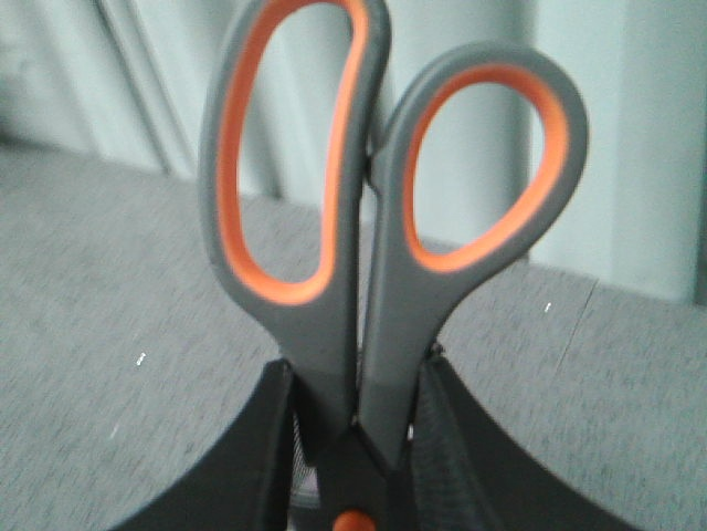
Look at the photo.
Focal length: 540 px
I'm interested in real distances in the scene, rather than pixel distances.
### Could you work out the distance between the spot at pixel (251, 292) and the spot at pixel (316, 147)?
44.5 cm

### How far does the spot at pixel (115, 38) lie from the point of view of this shot?
63.4 cm

### Work out how far the spot at pixel (679, 149) is from the camera's viewpoint.
37.3 cm

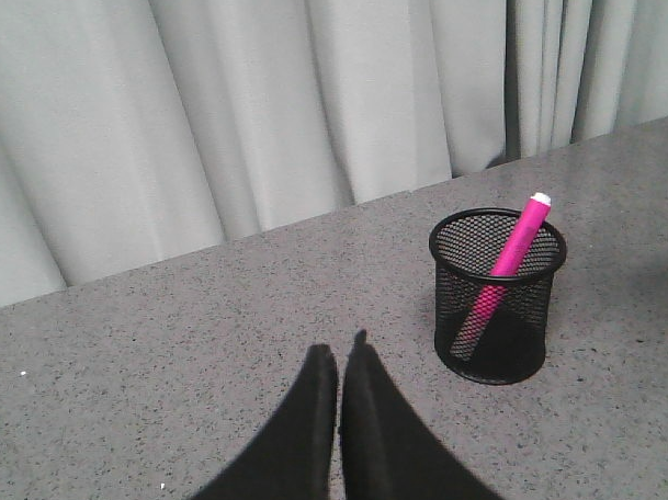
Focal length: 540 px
### Could you work out the distance between the spot at pixel (566, 15) and the bin located at (499, 296)?
44.0 cm

### How far does the pen located at (505, 263) lie from the point of view of this shot?
35.6 cm

### Work out how far the bin located at (499, 296) is from the camera's viewpoint.
33.8 cm

